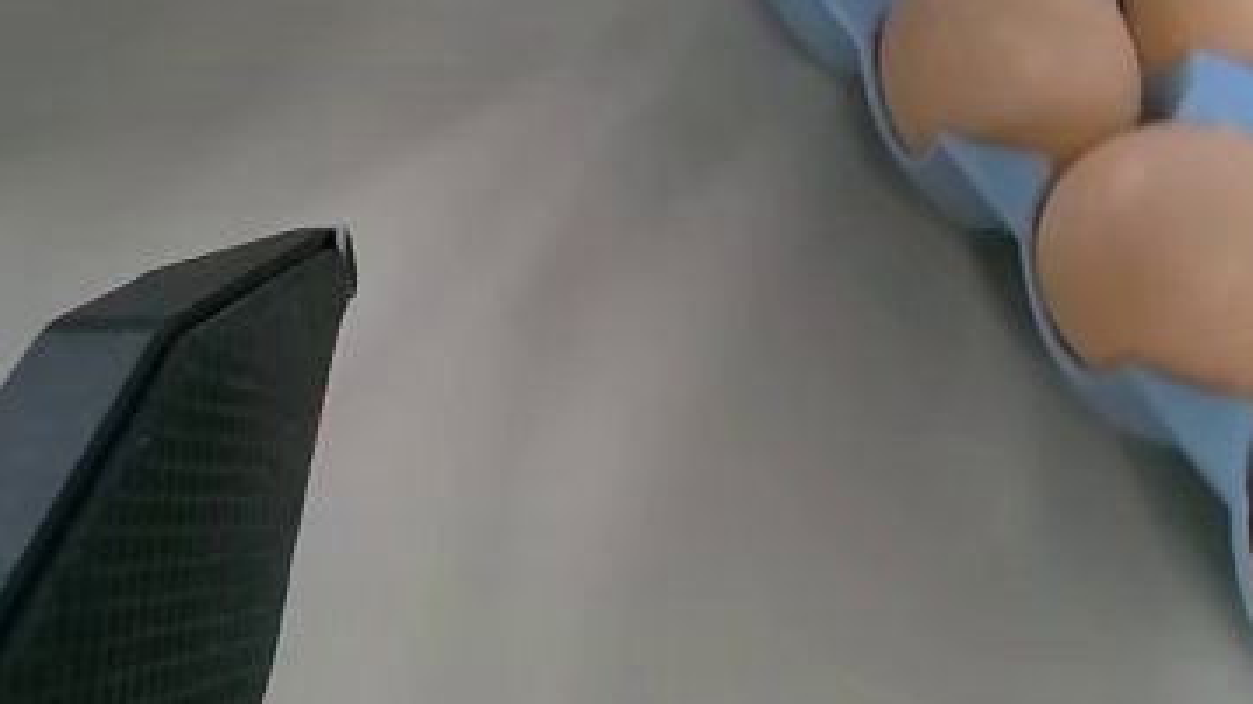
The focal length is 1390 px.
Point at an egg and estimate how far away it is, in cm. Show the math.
Location: (1167, 229)
Edge pixels: (1163, 374), (1218, 128)
Span in pixels = sqrt((1218 - 1163)^2 + (374 - 128)^2) = 252 px
Actual span: about 3.7 cm
Distance = focal length * actual span / span in pixels = 1390 * 3.7 / 252 = 20.4 cm
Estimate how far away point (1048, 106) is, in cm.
21.3
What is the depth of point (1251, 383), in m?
0.19
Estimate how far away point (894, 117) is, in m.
0.23
